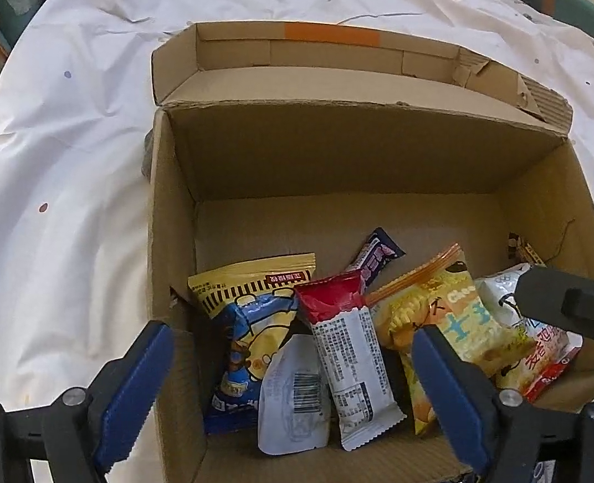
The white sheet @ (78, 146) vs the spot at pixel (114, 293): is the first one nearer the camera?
No

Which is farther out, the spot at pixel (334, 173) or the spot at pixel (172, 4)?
The spot at pixel (172, 4)

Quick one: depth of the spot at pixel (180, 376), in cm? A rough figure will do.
Roughly 15 centimeters

